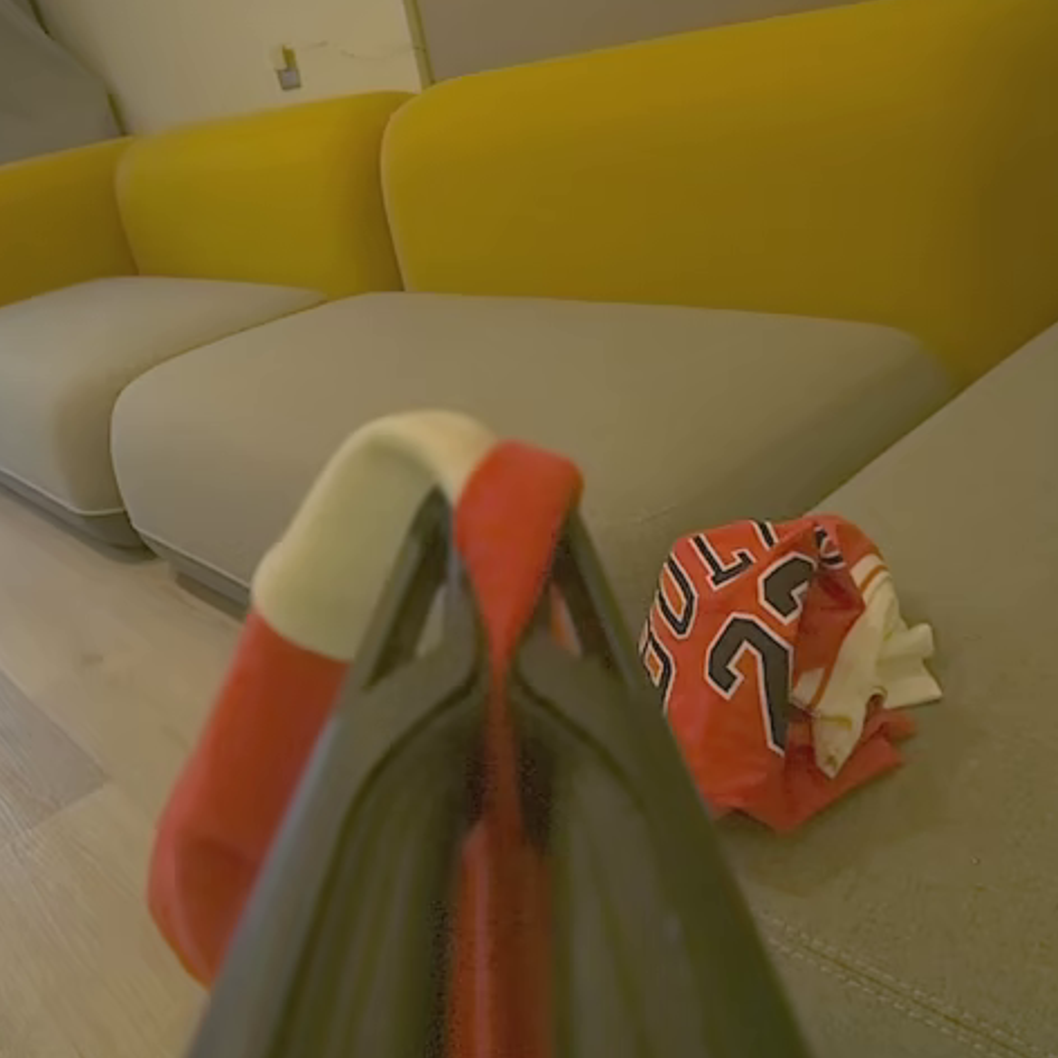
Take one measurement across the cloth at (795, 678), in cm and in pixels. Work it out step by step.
Physical size ≈ 14.0 cm
Opposite edges: (705, 531), (859, 784)
Size in the image = √((859 - 705)² + (784 - 531)²) = 296 px
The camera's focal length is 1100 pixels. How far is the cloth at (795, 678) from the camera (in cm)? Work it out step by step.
Distance = focal length × physical size / size in the image = 1100 × 14.0 / 296 = 52.0 cm
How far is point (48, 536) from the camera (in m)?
2.112
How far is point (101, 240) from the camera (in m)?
2.844
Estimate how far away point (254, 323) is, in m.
1.892
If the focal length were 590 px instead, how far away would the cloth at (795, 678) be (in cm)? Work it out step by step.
Distance = focal length × physical size / size in the image = 590 × 14.0 / 296 = 27.9 cm
